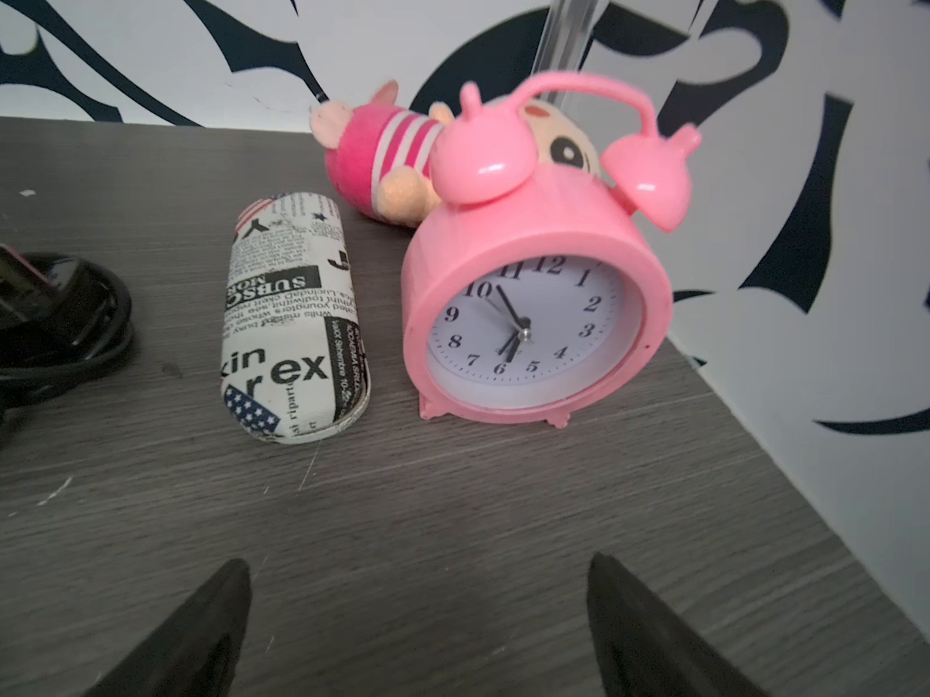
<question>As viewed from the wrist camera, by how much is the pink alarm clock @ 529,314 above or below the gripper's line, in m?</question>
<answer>up by 0.031m</answer>
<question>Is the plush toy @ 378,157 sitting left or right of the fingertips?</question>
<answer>left</answer>
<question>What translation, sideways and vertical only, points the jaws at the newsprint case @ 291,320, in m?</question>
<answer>left by 0.059m, then up by 0.025m</answer>
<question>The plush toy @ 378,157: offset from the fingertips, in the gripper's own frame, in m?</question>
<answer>left by 0.031m, then up by 0.080m, then forward by 0.196m</answer>
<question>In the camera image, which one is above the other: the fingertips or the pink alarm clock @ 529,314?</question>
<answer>the pink alarm clock @ 529,314</answer>
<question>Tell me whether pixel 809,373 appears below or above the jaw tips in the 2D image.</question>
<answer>above</answer>
